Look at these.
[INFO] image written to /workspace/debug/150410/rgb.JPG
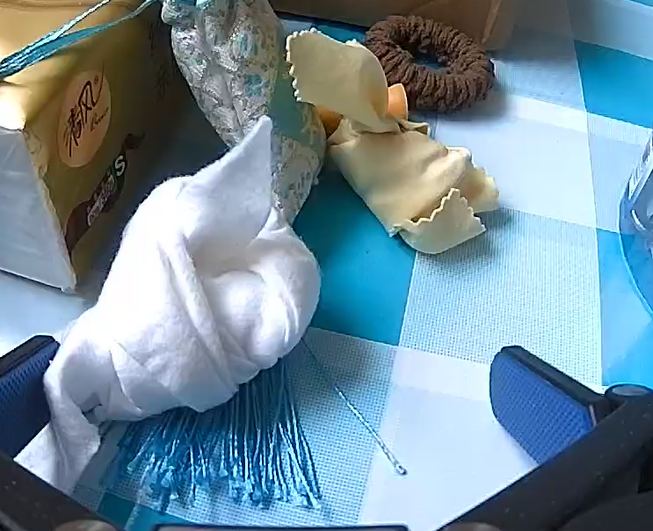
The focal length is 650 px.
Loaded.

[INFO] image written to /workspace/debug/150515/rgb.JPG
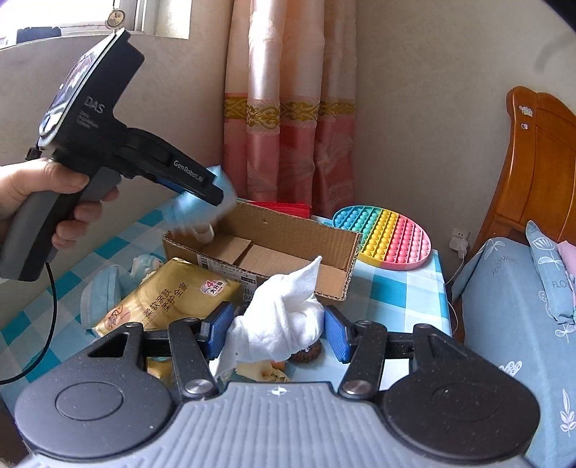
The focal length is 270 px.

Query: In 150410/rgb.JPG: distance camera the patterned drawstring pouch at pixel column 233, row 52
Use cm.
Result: 15.2 cm.
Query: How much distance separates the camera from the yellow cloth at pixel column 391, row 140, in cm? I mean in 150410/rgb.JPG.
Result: 17.4 cm.
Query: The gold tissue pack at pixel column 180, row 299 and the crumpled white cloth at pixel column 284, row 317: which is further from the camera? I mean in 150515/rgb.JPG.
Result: The gold tissue pack.
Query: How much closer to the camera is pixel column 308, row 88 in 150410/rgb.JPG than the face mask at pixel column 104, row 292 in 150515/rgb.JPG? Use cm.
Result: 12.3 cm.
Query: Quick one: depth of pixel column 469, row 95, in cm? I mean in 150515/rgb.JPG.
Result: 72.2 cm.
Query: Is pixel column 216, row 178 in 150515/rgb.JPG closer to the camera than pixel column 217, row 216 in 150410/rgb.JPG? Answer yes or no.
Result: No.
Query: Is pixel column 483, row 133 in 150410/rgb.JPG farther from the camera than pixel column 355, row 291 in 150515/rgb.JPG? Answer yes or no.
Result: No.
